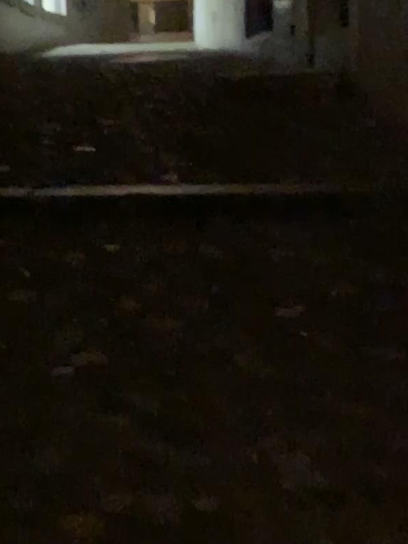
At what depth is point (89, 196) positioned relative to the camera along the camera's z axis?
4.36 meters

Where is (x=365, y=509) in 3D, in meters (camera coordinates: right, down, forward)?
(0.33, 0.49, 2.27)

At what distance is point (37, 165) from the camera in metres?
4.76

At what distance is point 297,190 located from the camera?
441 cm

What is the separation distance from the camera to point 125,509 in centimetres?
226

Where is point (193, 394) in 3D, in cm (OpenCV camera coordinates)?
(-3, 31, 276)

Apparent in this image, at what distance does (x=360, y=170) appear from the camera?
185 inches

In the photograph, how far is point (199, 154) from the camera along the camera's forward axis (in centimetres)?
494

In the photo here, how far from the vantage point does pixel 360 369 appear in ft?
9.47

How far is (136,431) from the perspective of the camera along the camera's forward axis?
2.57 m

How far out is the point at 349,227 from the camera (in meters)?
4.01
